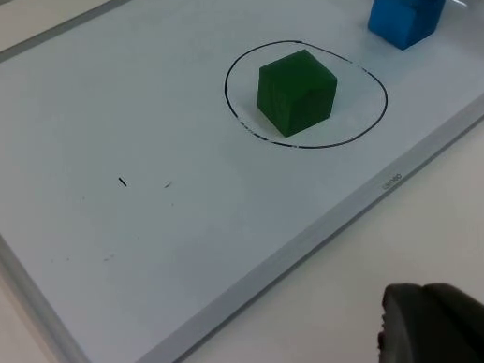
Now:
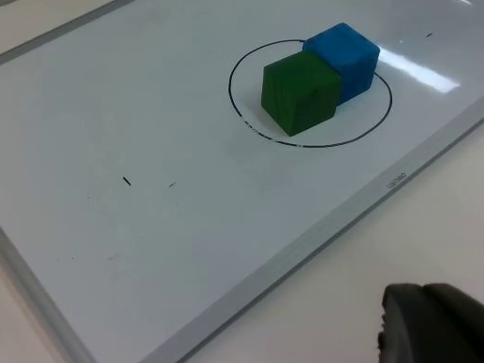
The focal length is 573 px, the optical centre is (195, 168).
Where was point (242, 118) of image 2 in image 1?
[238, 119]
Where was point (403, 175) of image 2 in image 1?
[399, 176]
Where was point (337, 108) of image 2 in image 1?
[332, 108]
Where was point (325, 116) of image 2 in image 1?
[321, 117]
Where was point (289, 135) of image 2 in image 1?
[285, 136]
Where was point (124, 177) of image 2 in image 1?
[119, 177]
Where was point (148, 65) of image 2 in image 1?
[144, 66]
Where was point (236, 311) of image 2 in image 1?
[231, 312]
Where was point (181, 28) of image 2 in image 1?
[177, 29]
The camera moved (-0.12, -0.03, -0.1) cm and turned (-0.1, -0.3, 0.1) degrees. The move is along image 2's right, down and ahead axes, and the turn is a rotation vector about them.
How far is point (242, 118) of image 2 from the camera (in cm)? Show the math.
Same point in image 1: (238, 119)
Lens distortion: small
With the camera's turn undone = (238, 119) rotated by (0.1, 0.3, -0.1) degrees = (241, 118)
Parallax in x = 241 − 242 = -1 px, too small to triangulate
Depth ≈ 54.6 cm
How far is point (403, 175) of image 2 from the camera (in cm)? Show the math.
Same point in image 1: (399, 176)
Lens distortion: small
With the camera's turn undone = (399, 176) rotated by (0.1, 0.3, -0.1) degrees = (402, 175)
Parallax in x = 402 − 403 = -1 px, too small to triangulate
Depth ≈ 49.4 cm
